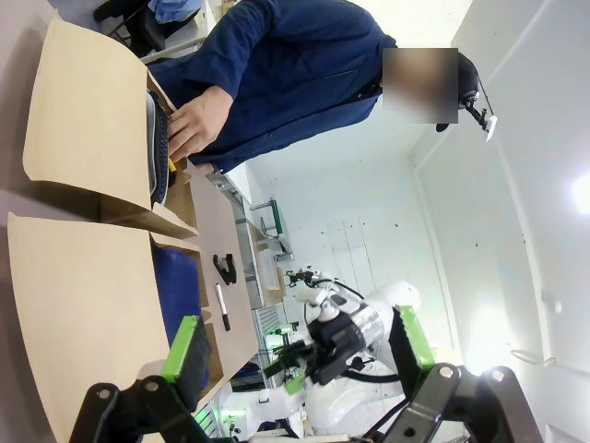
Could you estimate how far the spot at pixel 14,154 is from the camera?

~25.2 cm.

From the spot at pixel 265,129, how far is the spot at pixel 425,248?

~313.7 cm.

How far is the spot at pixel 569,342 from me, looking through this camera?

~143.9 cm.

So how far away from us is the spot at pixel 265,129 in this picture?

~80.7 cm.

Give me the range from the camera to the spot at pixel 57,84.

~26.1 cm.

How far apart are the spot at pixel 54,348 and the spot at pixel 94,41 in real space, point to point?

~34.0 cm.

